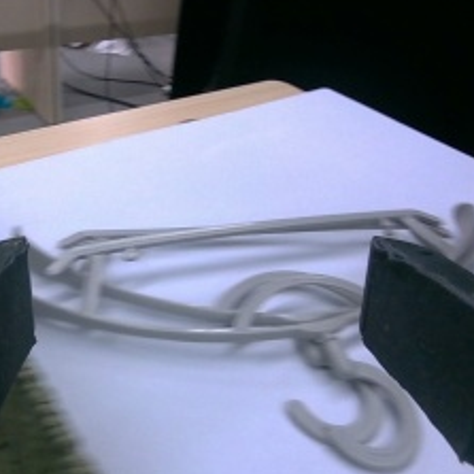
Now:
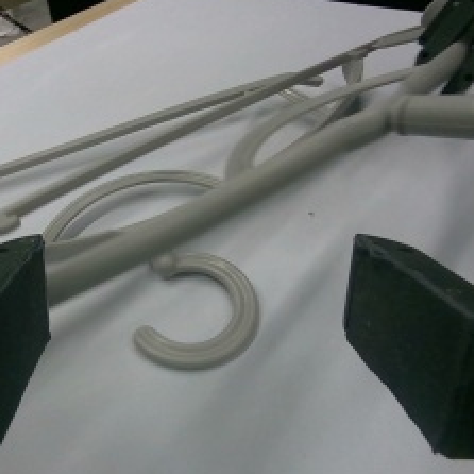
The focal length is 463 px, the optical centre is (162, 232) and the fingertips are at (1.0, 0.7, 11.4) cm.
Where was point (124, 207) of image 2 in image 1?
[284, 297]
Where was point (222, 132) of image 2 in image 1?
[363, 253]
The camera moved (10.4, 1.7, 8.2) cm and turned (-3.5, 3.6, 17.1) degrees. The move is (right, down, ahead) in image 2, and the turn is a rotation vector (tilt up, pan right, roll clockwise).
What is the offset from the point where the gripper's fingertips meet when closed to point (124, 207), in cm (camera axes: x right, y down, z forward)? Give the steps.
Same point in image 1: (284, 297)
Lens distortion: small
Without the rotation = (284, 297) rotated by (3.5, -3.6, -17.1) degrees = (263, 234)
Disparity in x = 263 - 124 = 139 px
Pixels from centre = 263 - 162 = 101 px
Depth = (focal length * move right - pixels from centre * move ahead) / disparity = (463 * 10.4 - 101 * 8.2) / 139 = (4815.2 - 828.2) / 139 = 3987 / 139 = 28.7 cm
Right of the camera = (x - centre x) * depth / focal length = (124 - 162) * 28.7 / 463 = -2.4 cm
Down from the camera = (y - centre y) * depth / focal length = (207 - 232) * 28.7 / 463 = -1.5 cm
Offset = (right, down, depth) - fingertips = (-2.4, -1.5, 28.7) - (1.0, 0.7, 11.4) = (-3.4, -2.2, 17.3) cm
Between the fingers? no
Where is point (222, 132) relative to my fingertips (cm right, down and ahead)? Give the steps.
Same point in image 1: (363, 253)
Lens distortion: small
Without the rotation = (363, 253) rotated by (3.5, -3.6, -17.1) degrees = (323, 170)
Disparity in x = 323 - 222 = 101 px
Pixels from centre = 323 - 162 = 161 px
Depth = (focal length * move right - pixels from centre * move ahead) / disparity = (463 * 10.4 - 161 * 8.2) / 101 = (4815.2 - 1320.2) / 101 = 3495 / 101 = 34.6 cm
Right of the camera = (x - centre x) * depth / focal length = (222 - 162) * 34.6 / 463 = 4.5 cm
Down from the camera = (y - centre y) * depth / focal length = (132 - 232) * 34.6 / 463 = -7.5 cm
Offset = (right, down, depth) - fingertips = (4.5, -7.5, 34.6) - (1.0, 0.7, 11.4) = (3.5, -8.2, 23.2) cm
Between the fingers? no
